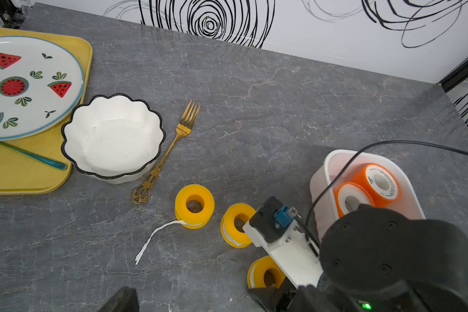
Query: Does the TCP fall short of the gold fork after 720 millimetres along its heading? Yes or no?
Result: No
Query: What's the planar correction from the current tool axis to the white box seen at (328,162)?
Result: 190 millimetres right / 69 millimetres down
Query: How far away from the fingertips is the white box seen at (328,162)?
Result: 340 millimetres
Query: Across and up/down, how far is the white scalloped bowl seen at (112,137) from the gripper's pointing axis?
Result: 168 millimetres left / 30 millimetres down
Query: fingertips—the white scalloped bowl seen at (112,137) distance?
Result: 327 millimetres
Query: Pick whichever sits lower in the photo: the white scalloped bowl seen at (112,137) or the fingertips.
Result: The fingertips
